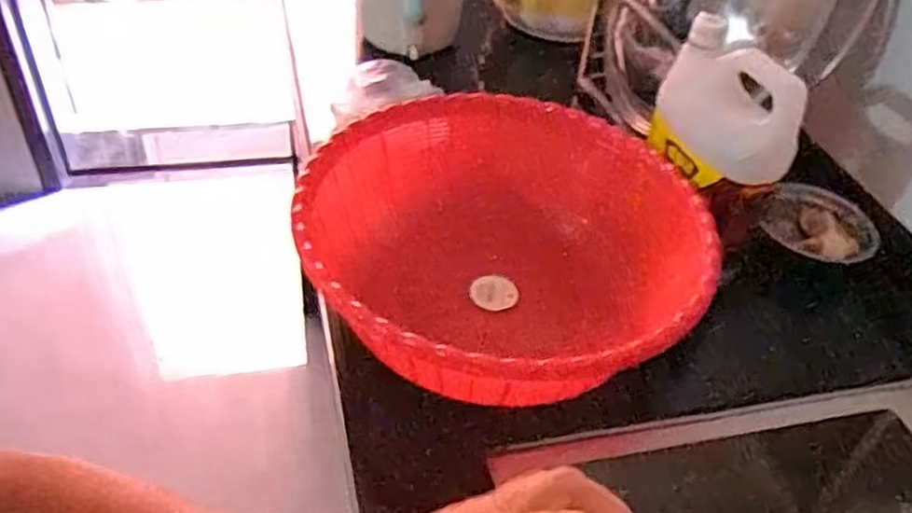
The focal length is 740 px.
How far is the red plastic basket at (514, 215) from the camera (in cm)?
68.2
